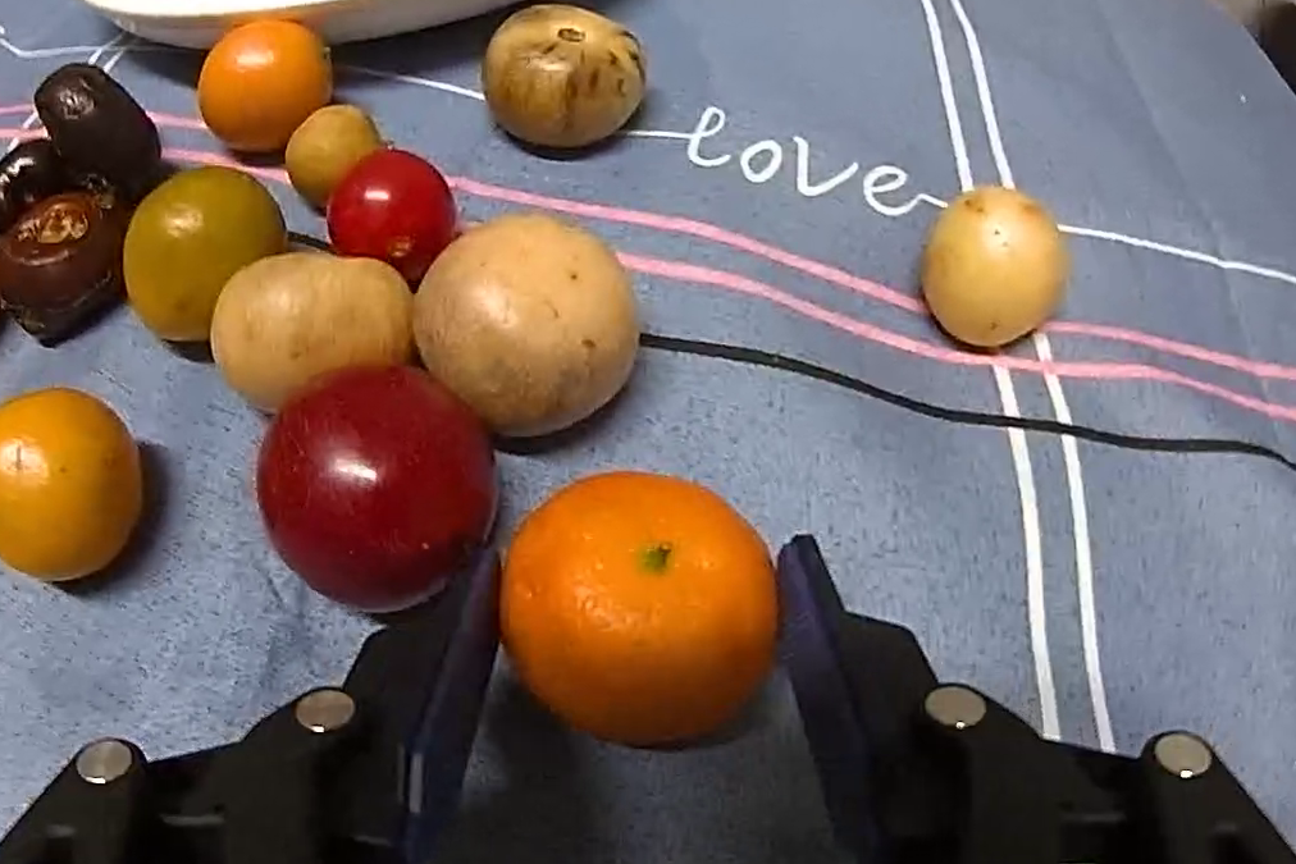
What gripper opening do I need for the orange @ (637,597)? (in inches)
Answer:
I'd estimate 1.6in.
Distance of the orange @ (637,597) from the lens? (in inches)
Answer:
Approximately 4.1in.
